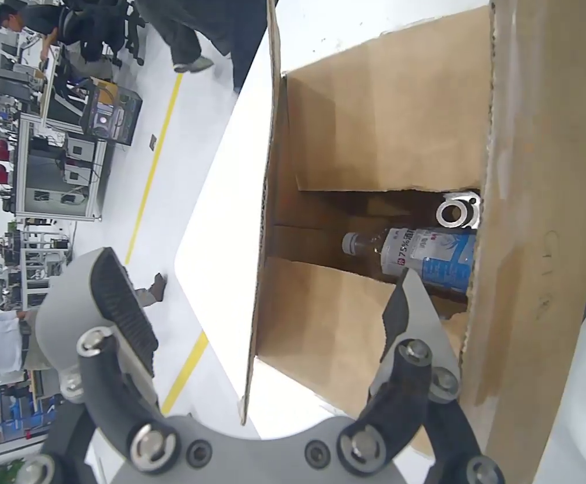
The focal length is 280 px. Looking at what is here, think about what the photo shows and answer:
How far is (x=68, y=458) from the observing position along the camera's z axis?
59 millimetres

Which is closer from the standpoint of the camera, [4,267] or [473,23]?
[473,23]

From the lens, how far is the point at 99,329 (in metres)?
0.071

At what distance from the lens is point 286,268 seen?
0.277m

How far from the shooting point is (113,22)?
219.5 centimetres

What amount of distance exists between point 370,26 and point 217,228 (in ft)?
1.478

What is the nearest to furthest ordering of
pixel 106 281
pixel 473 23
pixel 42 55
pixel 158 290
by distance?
pixel 106 281, pixel 473 23, pixel 158 290, pixel 42 55

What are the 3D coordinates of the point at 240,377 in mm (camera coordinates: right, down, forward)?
(-111, 287, 566)

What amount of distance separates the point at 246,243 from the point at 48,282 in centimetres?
488.2

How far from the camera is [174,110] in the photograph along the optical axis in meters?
2.023

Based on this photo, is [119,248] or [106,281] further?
[119,248]

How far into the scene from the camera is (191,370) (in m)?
1.811

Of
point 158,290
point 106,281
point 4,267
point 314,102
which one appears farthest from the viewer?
point 4,267

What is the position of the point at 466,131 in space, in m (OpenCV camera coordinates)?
(0.110, -0.069, 0.187)

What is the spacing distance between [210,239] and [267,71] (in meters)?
0.366

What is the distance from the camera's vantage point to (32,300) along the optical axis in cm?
354.2

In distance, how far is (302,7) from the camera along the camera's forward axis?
1.582 ft

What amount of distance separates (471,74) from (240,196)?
456mm

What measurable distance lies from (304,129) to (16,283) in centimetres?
530.1

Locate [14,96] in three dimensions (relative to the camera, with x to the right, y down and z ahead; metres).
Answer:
(-2.333, -1.242, 2.018)

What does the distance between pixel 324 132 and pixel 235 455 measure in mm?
255

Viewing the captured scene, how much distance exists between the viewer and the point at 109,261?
0.089 m

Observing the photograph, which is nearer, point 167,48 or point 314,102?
point 314,102
